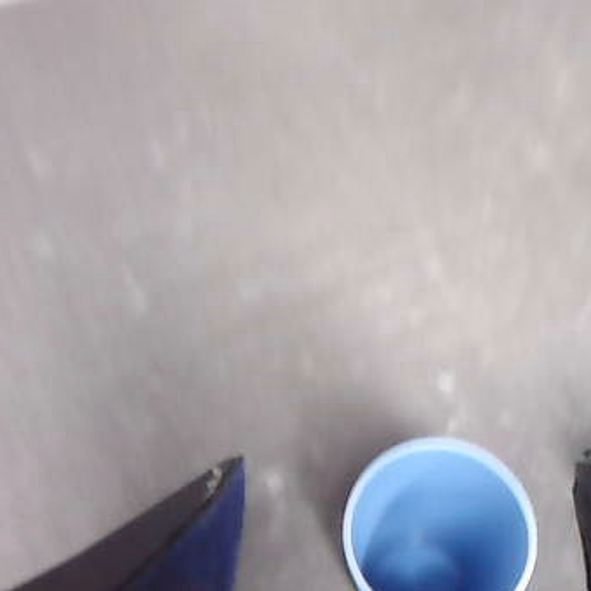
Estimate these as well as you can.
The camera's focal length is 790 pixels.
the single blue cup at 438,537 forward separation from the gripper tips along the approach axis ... 248 mm
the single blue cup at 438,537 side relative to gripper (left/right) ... Right
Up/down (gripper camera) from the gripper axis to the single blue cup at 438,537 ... Down
